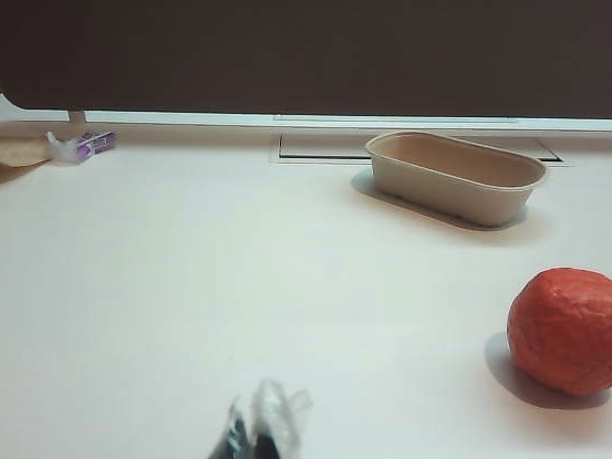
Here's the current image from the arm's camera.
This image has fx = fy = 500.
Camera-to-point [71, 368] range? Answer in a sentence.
The range from the camera to point [71, 368] is 31.8 cm.
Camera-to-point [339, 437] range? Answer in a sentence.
The range from the camera to point [339, 437] is 27.7 cm.
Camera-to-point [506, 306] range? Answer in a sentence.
The range from the camera to point [506, 306] is 38.7 cm.
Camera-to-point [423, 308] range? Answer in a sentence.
The range from the camera to point [423, 308] is 38.3 cm.
